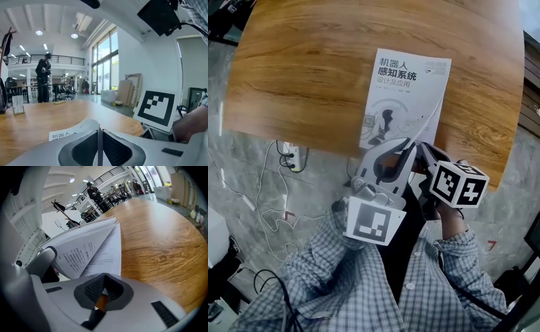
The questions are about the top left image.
Estimate how far from the lens point x=55, y=40 is. Tell me briefly. 432 cm from the camera.
Say whether point x=57, y=61 sits closer to the lens than point x=102, y=101 does. Reply YES or NO. NO
Please report the distance between the lens and point x=144, y=65. Tell me briefly. Around 225 cm.
From this vantage point, how far off is point x=124, y=45? Tell me briefly. Somewhere near 296 cm.
